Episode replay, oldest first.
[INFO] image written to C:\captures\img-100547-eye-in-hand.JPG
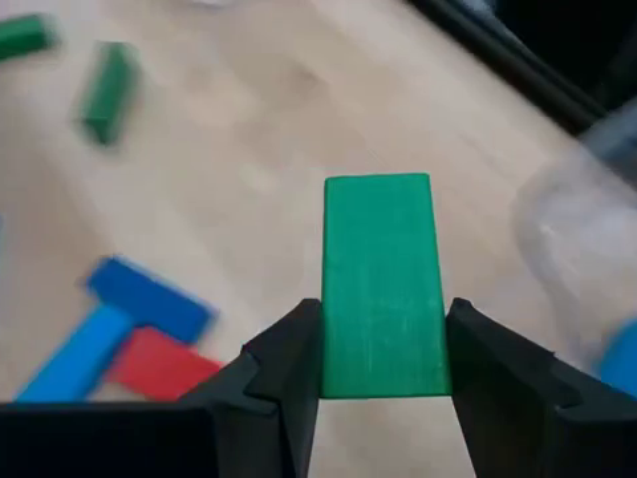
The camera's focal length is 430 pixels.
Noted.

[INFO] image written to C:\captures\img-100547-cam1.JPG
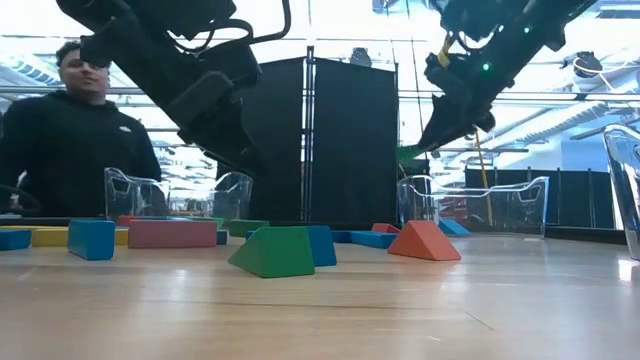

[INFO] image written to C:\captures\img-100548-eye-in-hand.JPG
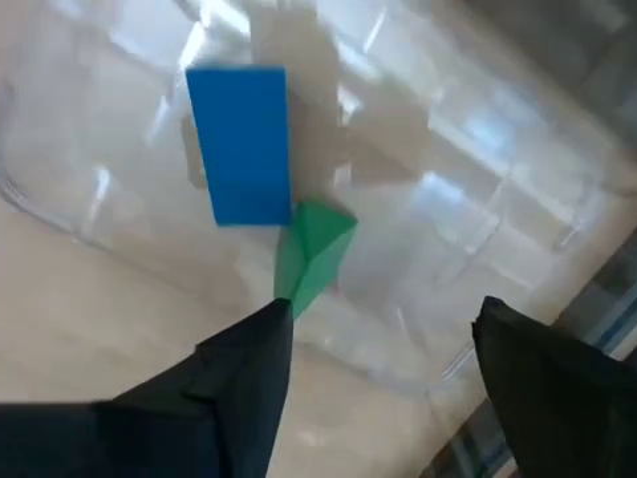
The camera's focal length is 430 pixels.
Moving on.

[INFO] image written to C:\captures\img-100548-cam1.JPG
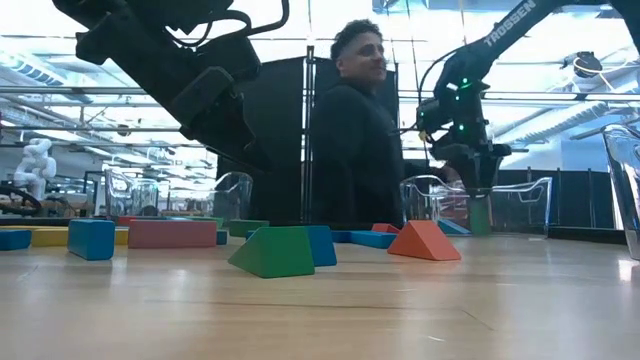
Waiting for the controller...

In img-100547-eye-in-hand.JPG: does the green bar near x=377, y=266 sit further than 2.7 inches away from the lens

yes

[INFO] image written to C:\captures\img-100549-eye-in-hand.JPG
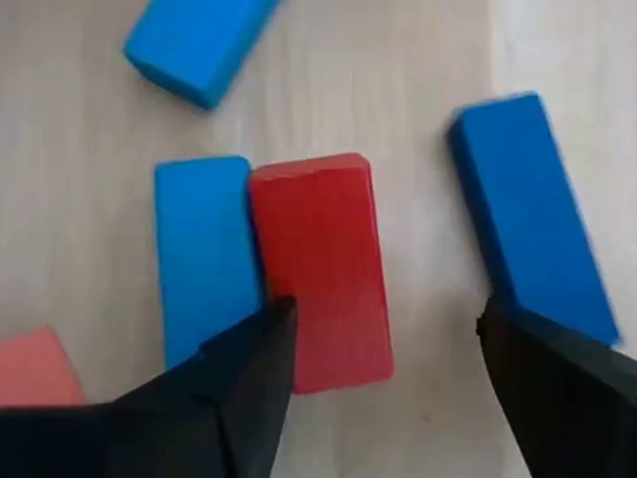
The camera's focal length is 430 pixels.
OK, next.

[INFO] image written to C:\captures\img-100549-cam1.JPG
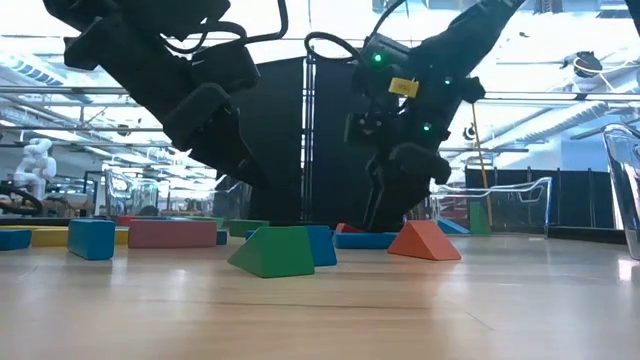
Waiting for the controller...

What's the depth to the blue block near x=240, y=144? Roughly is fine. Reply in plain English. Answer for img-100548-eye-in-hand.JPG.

Looks like 6 inches.

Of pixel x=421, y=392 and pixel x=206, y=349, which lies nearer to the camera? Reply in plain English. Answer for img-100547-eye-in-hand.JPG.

Pixel x=421, y=392, I think.

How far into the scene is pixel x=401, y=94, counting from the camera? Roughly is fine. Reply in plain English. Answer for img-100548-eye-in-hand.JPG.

The depth is 7 inches.

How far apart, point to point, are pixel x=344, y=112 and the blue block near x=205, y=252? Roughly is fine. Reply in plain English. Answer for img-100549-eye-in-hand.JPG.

About 2 inches apart.

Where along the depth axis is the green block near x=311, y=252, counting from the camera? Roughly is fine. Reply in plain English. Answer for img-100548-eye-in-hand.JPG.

The camera is 6 inches from the green block near x=311, y=252.

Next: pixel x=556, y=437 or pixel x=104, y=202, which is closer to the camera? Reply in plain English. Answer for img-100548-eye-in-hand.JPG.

The closer one is pixel x=556, y=437.

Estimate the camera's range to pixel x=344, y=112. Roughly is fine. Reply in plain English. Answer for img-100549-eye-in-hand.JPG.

Depth: 5 inches.

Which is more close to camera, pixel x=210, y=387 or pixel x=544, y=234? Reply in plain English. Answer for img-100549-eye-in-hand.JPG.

Pixel x=210, y=387 is closer to the camera.

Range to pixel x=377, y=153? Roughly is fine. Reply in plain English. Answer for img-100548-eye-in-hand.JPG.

It's about 7 inches away.

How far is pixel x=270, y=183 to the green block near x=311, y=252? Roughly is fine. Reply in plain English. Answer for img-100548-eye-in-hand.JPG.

About 1 inch.

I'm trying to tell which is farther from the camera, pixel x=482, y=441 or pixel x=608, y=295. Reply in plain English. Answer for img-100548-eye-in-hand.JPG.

Pixel x=482, y=441 is further.

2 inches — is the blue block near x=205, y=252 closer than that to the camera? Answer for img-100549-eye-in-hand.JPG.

no

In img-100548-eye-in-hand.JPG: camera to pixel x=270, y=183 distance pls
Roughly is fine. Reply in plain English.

It's roughly 6 inches from the lens.

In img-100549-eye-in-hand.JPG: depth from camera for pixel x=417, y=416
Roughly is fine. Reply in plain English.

Maybe 4 inches.

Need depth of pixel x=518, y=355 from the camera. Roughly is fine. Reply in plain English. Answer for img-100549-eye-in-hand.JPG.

It's 3 inches away.

